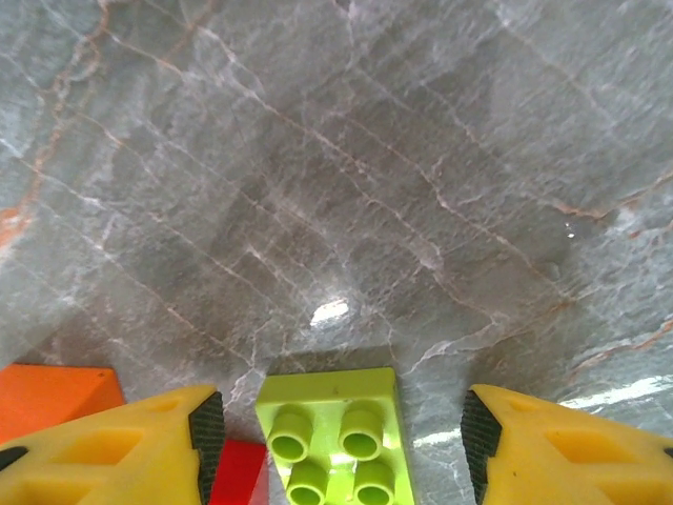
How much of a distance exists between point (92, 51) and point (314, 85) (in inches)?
1.64

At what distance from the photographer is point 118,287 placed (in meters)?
0.095

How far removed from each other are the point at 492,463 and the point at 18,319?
116mm

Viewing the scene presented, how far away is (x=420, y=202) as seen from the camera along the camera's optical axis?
77 mm

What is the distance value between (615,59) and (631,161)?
0.67 inches

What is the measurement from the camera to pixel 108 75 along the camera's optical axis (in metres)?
0.076

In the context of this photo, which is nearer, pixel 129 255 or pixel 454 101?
pixel 454 101

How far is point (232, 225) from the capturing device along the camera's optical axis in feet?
0.277

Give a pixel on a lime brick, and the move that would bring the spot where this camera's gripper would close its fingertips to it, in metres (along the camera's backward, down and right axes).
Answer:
(331, 437), offset (0.002, 0.007, -0.002)

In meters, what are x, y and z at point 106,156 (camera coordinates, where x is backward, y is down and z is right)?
(-0.082, -0.019, -0.047)

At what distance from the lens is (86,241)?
0.091 m

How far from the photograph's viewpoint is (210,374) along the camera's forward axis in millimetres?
102

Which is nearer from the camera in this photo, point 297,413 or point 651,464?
point 651,464

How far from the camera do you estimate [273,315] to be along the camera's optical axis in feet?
0.301

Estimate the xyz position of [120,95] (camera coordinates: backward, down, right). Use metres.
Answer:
(-0.077, -0.029, -0.041)

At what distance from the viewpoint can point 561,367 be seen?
3.43 inches
